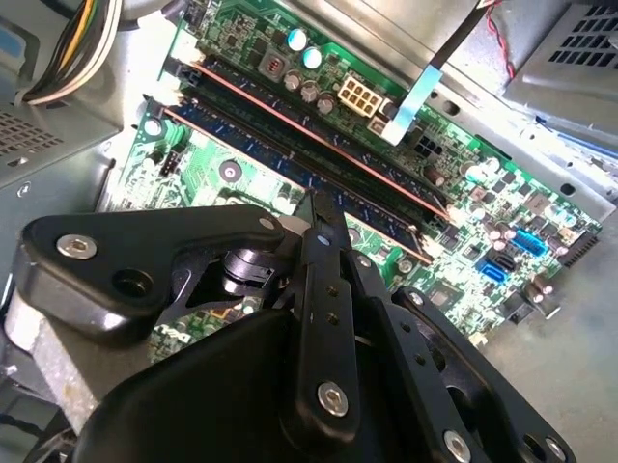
Input: What's the z-distance of the spot at (287, 283) from the camera?
Output: about 4.5 inches
Input: Identify the one closer to the camera: the spot at (86, 248) or the spot at (44, 151).
Output: the spot at (86, 248)
Input: Compared with the spot at (575, 35), is the spot at (525, 344) closer to the camera? Reply YES or NO.
Output: NO
Input: How far away from the viewer does the spot at (71, 140) sit?
Output: about 6.6 inches
Input: I'm wondering how far the spot at (575, 35) is from the spot at (525, 344).
Output: about 6.5 inches
